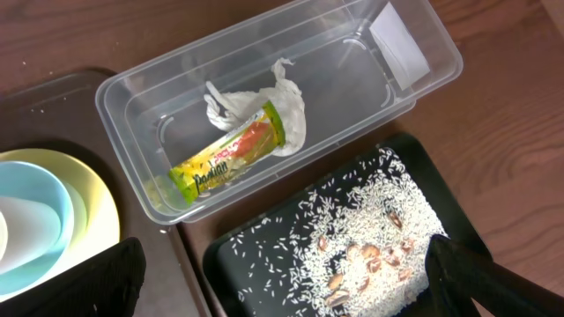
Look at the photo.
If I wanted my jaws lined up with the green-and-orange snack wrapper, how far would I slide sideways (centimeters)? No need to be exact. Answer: 6 cm left
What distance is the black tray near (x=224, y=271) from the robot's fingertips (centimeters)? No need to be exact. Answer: roughly 25 cm
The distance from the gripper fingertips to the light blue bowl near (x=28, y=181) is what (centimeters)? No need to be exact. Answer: roughly 29 cm
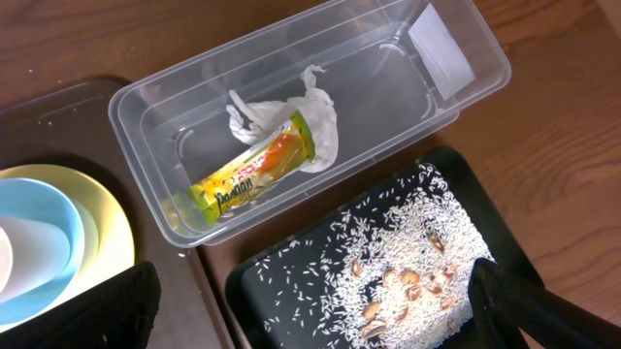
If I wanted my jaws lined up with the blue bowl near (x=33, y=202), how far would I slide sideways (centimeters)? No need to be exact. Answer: 24 cm left
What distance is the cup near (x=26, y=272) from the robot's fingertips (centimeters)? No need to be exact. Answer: roughly 24 cm
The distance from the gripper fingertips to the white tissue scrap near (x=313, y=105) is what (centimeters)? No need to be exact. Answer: roughly 24 cm
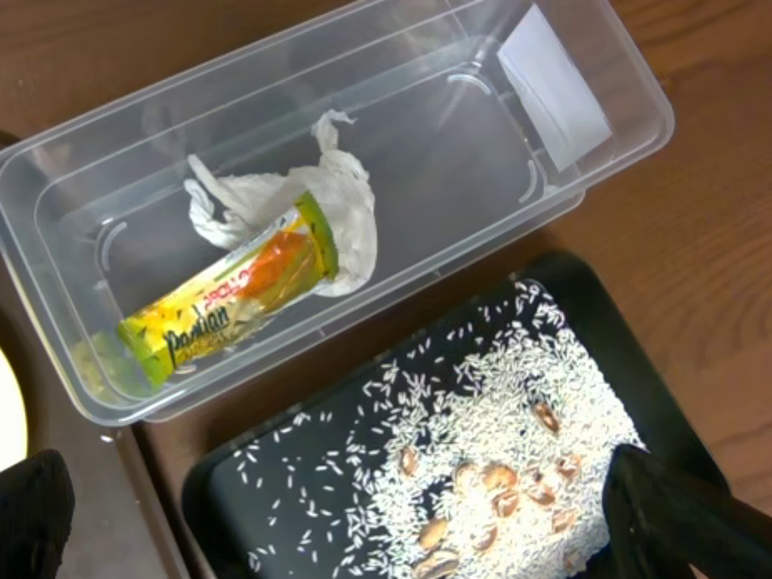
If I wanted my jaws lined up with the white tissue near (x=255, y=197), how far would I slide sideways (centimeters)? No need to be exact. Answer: 4 cm left
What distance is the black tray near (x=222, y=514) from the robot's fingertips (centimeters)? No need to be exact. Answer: roughly 25 cm
